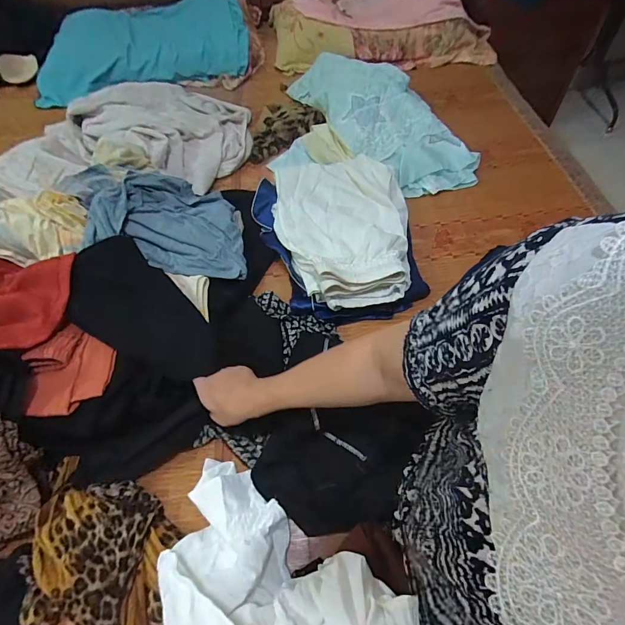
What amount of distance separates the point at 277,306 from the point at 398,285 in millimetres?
233

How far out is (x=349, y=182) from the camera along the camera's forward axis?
0.846m

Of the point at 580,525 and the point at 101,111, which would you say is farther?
the point at 101,111

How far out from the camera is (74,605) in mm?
485

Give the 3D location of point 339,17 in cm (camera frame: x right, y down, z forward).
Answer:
(9.1, -95.6, 120.6)

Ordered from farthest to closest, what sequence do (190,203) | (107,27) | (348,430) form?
(107,27) > (190,203) > (348,430)

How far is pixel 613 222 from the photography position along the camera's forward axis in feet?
0.599

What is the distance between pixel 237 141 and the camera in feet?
3.270

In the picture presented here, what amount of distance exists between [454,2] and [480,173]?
0.801 meters

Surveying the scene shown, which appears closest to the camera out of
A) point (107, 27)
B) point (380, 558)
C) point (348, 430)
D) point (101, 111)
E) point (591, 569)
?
point (591, 569)

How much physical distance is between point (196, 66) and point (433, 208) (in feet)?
2.939

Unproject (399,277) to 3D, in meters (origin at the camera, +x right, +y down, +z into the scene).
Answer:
(0.161, -0.064, 0.670)

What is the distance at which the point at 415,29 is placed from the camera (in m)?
1.237

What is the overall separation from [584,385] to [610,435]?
0.079 ft

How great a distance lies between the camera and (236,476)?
550mm

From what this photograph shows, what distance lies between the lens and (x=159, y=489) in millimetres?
578

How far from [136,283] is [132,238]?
97 mm

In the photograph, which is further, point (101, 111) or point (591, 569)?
point (101, 111)

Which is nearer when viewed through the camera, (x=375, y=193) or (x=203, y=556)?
(x=203, y=556)

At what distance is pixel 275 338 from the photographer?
2.230 feet

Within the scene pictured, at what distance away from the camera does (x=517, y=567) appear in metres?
0.196

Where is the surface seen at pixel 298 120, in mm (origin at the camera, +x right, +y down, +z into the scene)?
(-35, -526, 1022)
